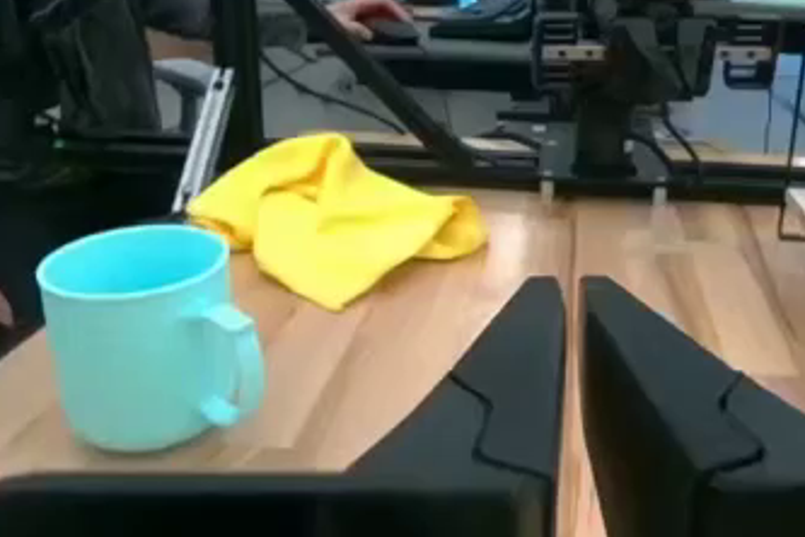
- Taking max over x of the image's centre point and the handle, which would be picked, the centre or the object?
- the centre
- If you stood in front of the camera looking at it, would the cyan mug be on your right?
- yes
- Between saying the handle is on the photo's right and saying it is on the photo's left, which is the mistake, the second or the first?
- the first
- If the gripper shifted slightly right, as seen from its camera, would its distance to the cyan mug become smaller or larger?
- larger
